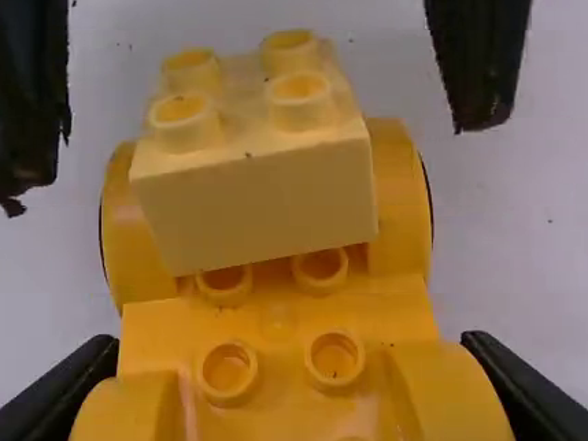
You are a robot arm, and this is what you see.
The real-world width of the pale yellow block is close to 0.034 m.
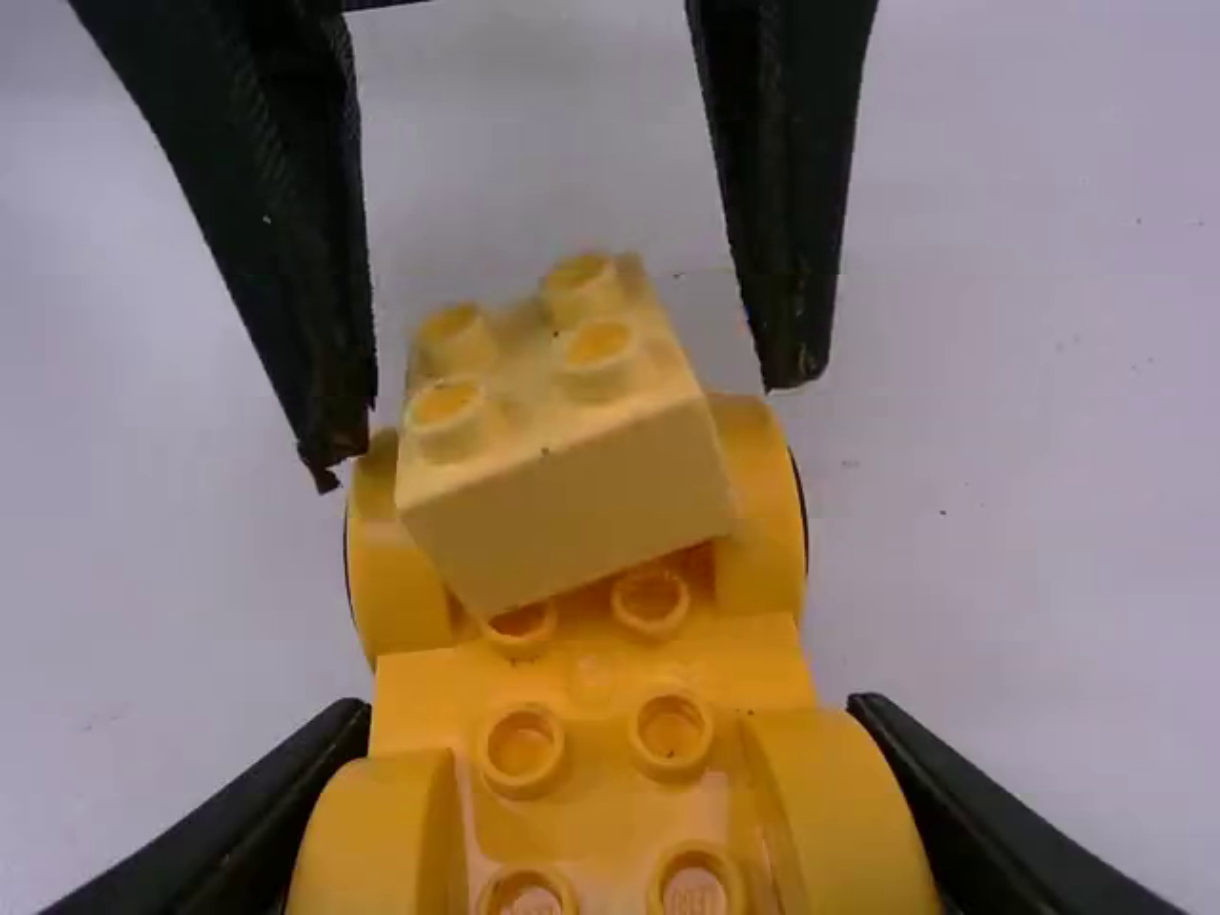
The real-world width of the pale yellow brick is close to 0.032 m.
